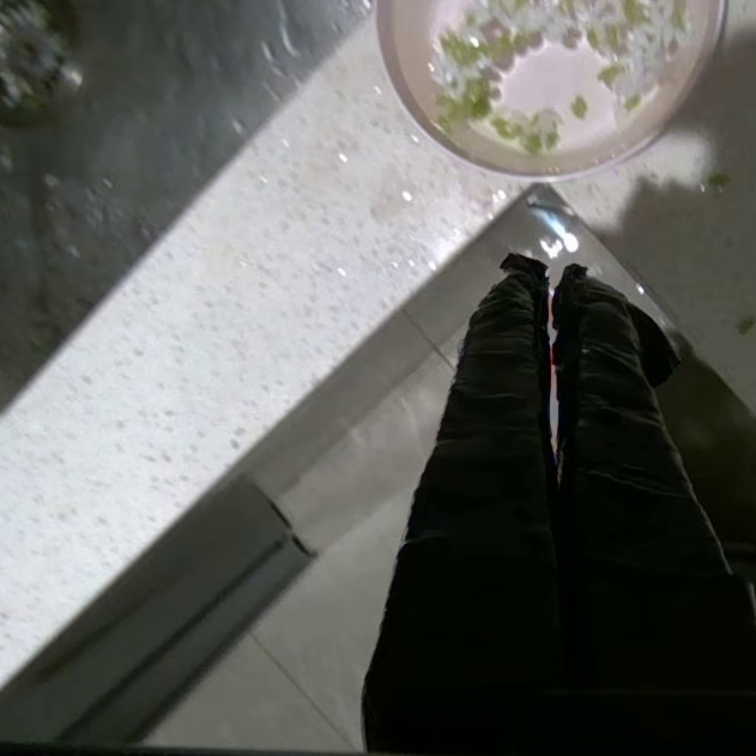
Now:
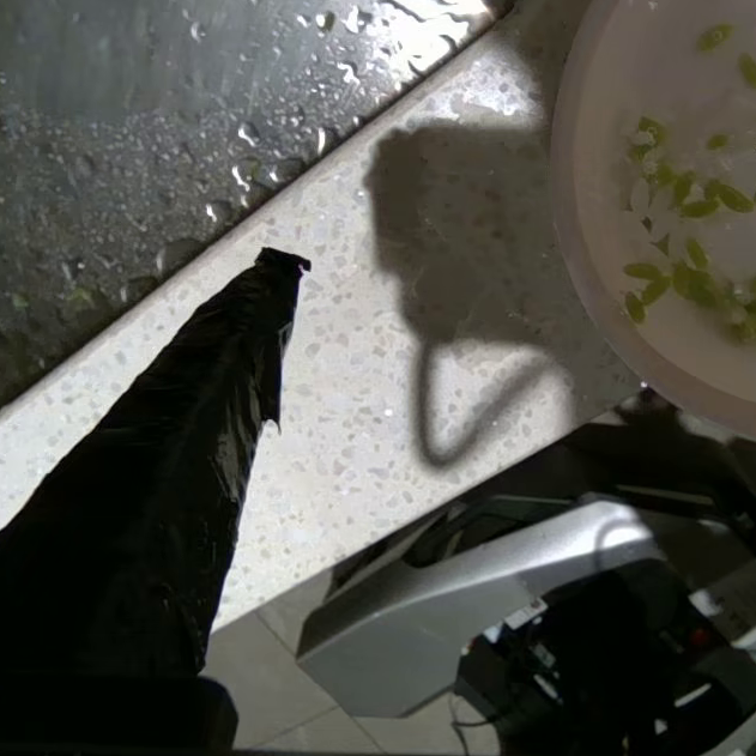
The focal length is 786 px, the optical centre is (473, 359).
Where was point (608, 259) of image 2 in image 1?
[427, 102]
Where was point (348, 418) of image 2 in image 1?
[313, 281]
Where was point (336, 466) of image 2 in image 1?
[309, 319]
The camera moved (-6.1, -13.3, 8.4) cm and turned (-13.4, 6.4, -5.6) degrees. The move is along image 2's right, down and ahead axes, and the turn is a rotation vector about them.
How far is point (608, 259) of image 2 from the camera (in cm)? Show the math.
Same point in image 1: (427, 102)
Lens distortion: small
With the camera's turn undone = (427, 102) rotated by (13.4, -6.4, 5.6) degrees = (366, -136)
Parallax in y = -136 − 259 = -395 px
Pixels from centre = -136 − 359 = -495 px
Depth = (focal length × move down − pixels from centre × move ahead) ÷ parallax = (786 × (-13.3) − (-495) × 8.4) ÷ (-395) = (-10453.8 − (-4158)) ÷ (-395) = -6295.8 ÷ (-395) = 15.9 cm
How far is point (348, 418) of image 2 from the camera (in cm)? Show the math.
Same point in image 1: (313, 281)
Lens distortion: small
With the camera's turn undone = (313, 281) rotated by (13.4, -6.4, 5.6) degrees = (226, 60)
Parallax in y = 60 − 418 = -358 px
Pixels from centre = 60 − 359 = -299 px
Depth = (focal length × move down − pixels from centre × move ahead) ÷ parallax = (786 × (-13.3) − (-299) × 8.4) ÷ (-358) = (-10453.8 − (-2511.6)) ÷ (-358) = -7942.2 ÷ (-358) = 22.2 cm
